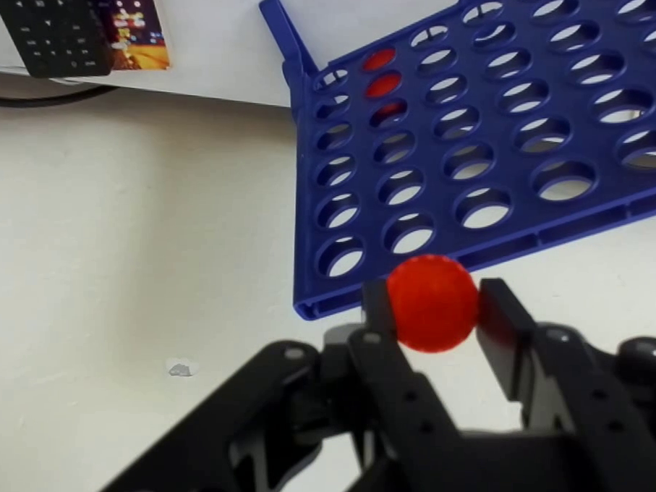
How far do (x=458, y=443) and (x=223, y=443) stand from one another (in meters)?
0.04

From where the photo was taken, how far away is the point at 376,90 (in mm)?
326

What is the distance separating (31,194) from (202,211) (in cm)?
12.6

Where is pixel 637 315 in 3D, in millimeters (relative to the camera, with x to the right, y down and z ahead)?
(271, 61, 458)

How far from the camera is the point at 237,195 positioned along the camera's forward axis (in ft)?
1.48

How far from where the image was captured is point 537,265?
1.562ft

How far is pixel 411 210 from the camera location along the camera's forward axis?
249 mm

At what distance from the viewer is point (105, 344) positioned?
34.4 centimetres

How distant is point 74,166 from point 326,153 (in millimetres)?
242

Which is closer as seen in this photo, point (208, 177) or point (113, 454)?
point (113, 454)

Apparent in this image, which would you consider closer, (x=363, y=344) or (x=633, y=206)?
(x=363, y=344)

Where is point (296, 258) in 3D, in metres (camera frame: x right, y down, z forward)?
(-0.015, 0.006, 0.263)

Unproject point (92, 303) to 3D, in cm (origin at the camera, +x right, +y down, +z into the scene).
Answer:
(-15.8, 3.9, 36.1)

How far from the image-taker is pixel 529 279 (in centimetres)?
46.2

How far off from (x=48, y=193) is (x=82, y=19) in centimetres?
14.3

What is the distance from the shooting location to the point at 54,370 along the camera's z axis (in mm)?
327

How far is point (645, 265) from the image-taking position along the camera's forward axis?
50.3cm

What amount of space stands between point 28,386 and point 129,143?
8.94 inches

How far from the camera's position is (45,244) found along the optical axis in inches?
15.07

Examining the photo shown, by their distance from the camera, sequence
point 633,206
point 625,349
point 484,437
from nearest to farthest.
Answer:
point 484,437 < point 625,349 < point 633,206

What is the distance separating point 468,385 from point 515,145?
193 mm

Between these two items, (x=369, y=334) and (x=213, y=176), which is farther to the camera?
(x=213, y=176)

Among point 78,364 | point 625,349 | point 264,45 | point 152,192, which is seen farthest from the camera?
point 152,192
